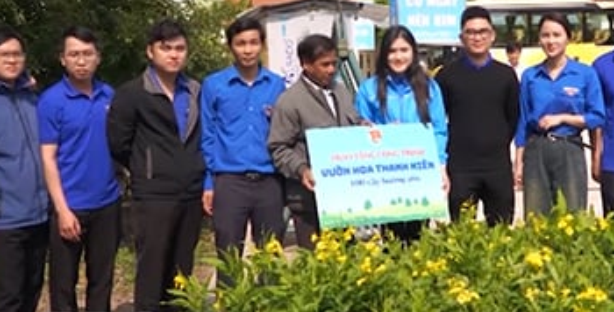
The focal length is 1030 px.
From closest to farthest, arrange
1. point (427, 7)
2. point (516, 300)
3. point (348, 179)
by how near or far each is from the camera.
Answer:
point (516, 300), point (348, 179), point (427, 7)

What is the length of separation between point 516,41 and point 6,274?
24.0 m

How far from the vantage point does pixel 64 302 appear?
17.2 feet

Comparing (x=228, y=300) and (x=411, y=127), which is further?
(x=411, y=127)

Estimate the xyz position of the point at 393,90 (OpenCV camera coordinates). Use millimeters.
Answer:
(450, -341, 5311)

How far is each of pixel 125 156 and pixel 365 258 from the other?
72.0 inches

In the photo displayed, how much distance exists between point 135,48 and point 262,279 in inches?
209

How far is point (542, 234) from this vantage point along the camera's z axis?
4274 mm

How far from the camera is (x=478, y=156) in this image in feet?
17.9

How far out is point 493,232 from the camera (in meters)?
4.24

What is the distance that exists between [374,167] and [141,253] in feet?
4.19

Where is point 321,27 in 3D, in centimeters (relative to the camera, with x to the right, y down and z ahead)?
(14, -122, 971)

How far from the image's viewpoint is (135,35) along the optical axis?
8710 mm

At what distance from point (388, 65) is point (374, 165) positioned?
704mm

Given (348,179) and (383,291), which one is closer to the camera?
(383,291)

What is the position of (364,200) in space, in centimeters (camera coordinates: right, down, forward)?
(27, 21, 482)

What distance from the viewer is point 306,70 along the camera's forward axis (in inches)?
202

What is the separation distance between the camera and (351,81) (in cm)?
979

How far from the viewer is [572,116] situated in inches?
215

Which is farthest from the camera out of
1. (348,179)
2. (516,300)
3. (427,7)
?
(427,7)

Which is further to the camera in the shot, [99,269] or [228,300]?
[99,269]

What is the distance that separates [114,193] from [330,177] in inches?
45.2

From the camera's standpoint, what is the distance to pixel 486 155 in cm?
544
